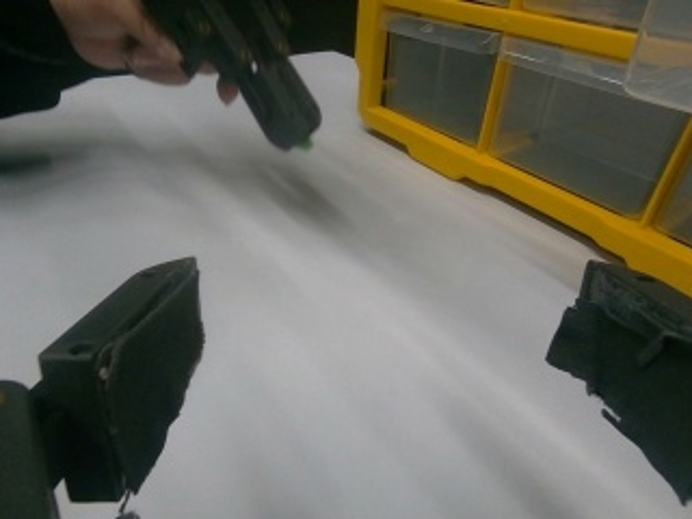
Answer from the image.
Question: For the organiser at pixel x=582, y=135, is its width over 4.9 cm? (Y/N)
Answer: Y.

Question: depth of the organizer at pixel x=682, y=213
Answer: ~25.2 cm.

